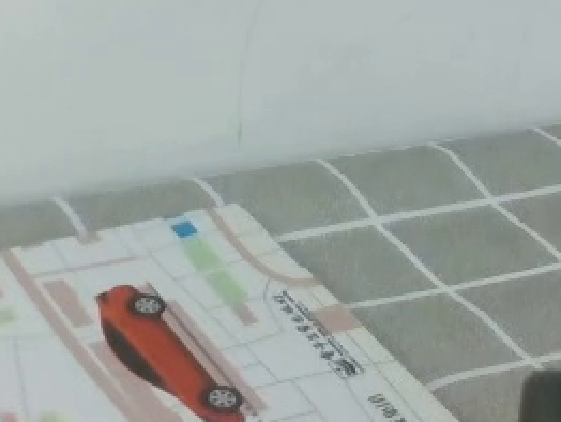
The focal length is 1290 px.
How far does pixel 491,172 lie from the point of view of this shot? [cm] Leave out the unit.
47.1
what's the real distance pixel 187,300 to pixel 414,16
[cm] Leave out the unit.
13.4
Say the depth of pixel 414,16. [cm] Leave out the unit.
44.0
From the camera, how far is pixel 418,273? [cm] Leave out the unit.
40.7
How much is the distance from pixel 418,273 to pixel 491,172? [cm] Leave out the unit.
7.9
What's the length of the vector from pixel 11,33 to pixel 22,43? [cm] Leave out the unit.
0.5
